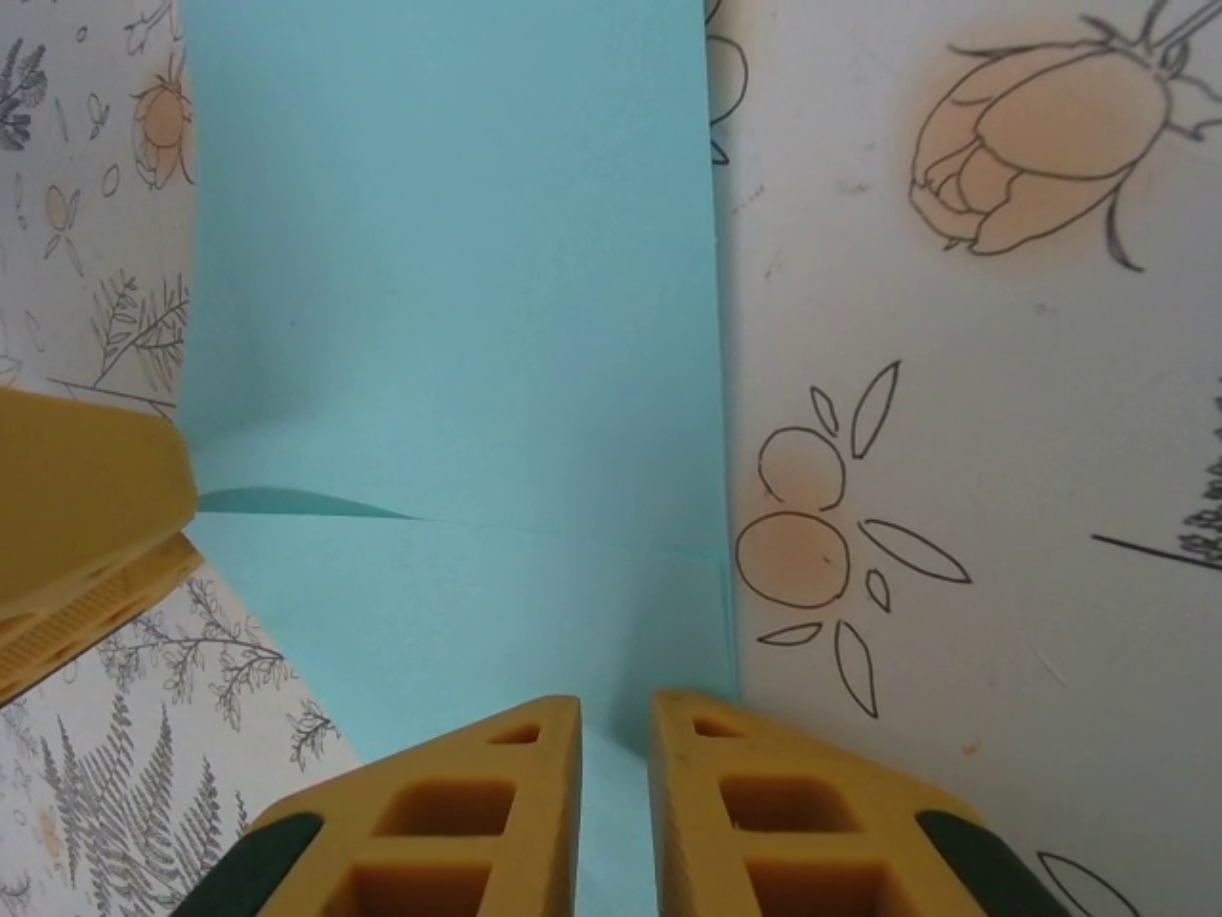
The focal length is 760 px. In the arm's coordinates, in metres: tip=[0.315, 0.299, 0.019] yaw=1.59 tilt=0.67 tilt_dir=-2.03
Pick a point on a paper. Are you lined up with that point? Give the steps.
Paper: pixel (422, 625)
Spot straight below the gripper: (632, 719)
Error right in the picture ~ -0.037 m
Error up in the picture ~ 0.006 m
Picture right, in the arm's axes = (cos(yaw), sin(yaw)) = (cos(1.59), sin(1.59)) = (-0.019, 1.000)
Picture up, in the arm's axes = (-sin(yaw), cos(yaw)) = (-1.000, -0.019)
Move = error right * picture right + error up * picture up = -0.037 * (-0.019, 1.000) + 0.006 * (-1.000, -0.019) = (-0.005, -0.037) m
New position = tip + move = (0.315, 0.299) + (-0.005, -0.037) = (0.310, 0.262) m
Distance to move = sqrt((-0.005)**2 + (-0.037)**2) = 0.037 m
Lined up (within 0.02 m)? 0.037 >= 0.02, so no
